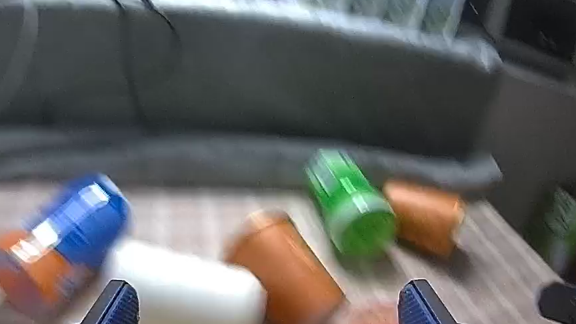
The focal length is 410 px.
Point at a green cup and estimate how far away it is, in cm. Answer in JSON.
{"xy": [360, 218], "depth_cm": 36.7}
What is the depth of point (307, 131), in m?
0.497
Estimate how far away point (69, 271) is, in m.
0.261
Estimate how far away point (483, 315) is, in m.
0.341
